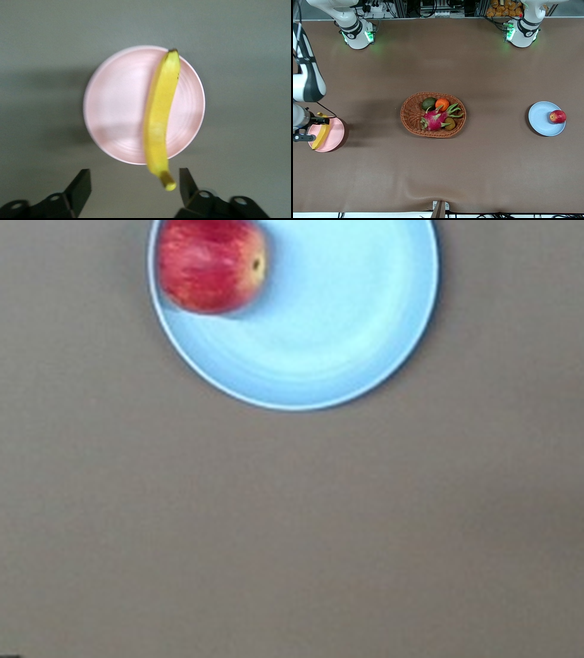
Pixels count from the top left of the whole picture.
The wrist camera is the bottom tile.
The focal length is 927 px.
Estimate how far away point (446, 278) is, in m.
0.652
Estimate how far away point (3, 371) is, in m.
0.687
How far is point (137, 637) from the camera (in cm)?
71.4
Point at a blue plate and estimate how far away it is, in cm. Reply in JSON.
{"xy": [339, 276], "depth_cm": 65.1}
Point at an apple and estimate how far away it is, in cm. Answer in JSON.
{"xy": [213, 259], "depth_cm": 58.5}
